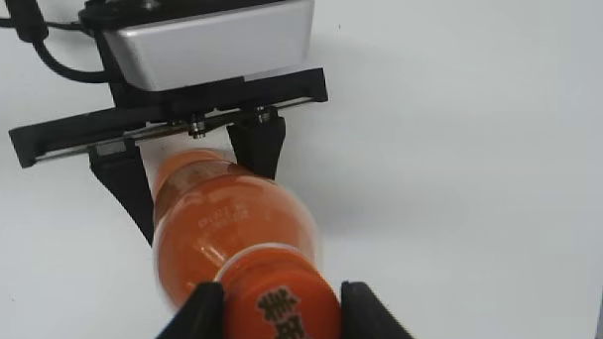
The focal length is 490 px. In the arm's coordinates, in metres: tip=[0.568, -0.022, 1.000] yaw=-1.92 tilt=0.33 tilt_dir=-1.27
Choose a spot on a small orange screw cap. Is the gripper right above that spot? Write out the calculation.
Small orange screw cap: at (284, 330)
Going straight down, the gripper lands at: (283, 321)
Gap right in the picture: about -0.004 m
Gap up in the picture: about 0.006 m
Picture right, in the arm's axes = (cos(yaw), sin(yaw)) = (cos(-1.92), sin(-1.92)) = (-0.342, -0.940)
Picture up, in the arm's axes = (-sin(yaw), cos(yaw)) = (0.940, -0.342)
Move = gap right * picture right + gap up * picture up = -0.004 * (-0.342, -0.940) + 0.006 * (0.940, -0.342) = (0.007, 0.002) m
Goal = tip + move = (0.568, -0.022) + (0.007, 0.002) = (0.575, -0.020) m
Distance to move = sqrt(0.007^2 + 0.002^2) = 0.007 m
Lined up (within 0.02 m)? 0.007 < 0.02, so yes
